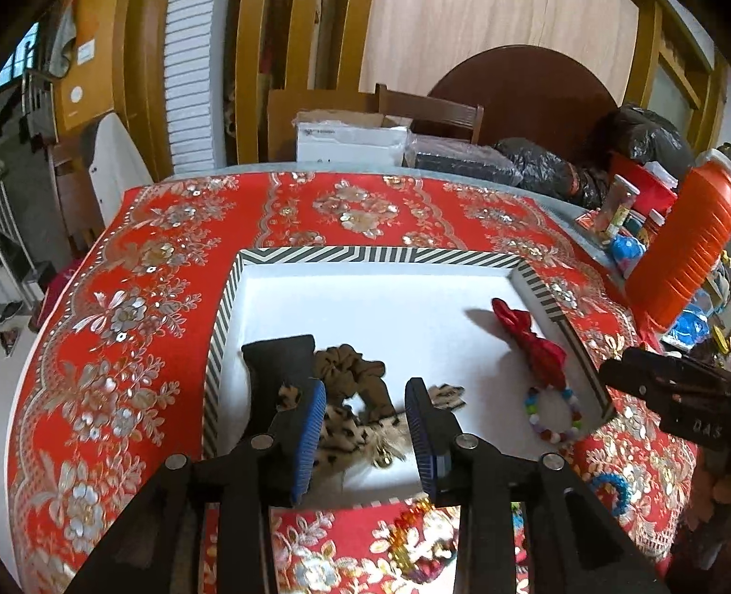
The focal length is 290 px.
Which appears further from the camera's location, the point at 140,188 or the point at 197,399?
the point at 140,188

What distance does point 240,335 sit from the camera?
237 millimetres

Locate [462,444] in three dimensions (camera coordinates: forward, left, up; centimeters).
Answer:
(7.3, -2.8, -4.2)

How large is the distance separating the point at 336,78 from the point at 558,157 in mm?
816

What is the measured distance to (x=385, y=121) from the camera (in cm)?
77.0

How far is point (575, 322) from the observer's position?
0.316 meters

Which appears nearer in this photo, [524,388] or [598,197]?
[524,388]

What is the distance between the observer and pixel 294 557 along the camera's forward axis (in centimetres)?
12.4

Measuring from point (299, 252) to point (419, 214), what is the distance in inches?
9.33

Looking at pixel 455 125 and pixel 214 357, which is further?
pixel 455 125

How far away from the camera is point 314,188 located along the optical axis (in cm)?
46.6

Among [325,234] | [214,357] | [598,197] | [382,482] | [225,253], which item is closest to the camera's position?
[382,482]

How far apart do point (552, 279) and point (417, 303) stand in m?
0.243

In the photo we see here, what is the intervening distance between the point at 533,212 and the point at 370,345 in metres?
0.528

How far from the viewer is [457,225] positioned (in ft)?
1.432

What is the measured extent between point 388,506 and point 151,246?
1.335ft

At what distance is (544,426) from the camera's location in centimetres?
20.4

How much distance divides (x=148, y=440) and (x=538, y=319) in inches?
15.85

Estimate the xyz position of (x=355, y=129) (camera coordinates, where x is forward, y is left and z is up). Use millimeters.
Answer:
(587, 22, 381)

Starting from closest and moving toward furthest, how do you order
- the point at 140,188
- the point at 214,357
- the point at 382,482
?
the point at 382,482 → the point at 214,357 → the point at 140,188

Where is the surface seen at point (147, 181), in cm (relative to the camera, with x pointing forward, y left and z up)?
(77.3, 77.8, 42.7)

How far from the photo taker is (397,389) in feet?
0.732

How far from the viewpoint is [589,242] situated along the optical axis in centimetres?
53.1
